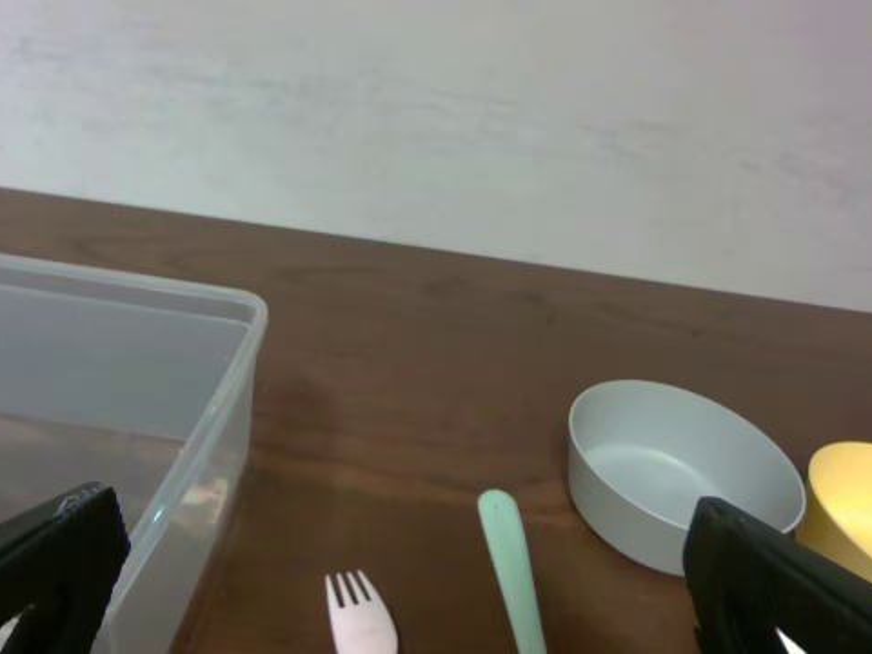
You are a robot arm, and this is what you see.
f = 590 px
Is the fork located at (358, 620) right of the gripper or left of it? Left.
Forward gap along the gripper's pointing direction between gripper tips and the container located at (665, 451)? About 23.0 cm.
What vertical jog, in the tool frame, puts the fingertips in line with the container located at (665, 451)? The gripper should go 15.2 cm down.
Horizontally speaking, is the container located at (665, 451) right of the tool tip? yes
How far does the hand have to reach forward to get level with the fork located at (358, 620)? 10.2 cm more.
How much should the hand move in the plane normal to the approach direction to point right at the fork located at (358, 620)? The gripper should go 1.6 cm left and 14.6 cm down.
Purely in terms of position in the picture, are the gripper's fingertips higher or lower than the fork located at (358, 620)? In the picture, the gripper's fingertips appear higher than the fork located at (358, 620).
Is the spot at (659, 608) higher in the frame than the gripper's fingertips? No.
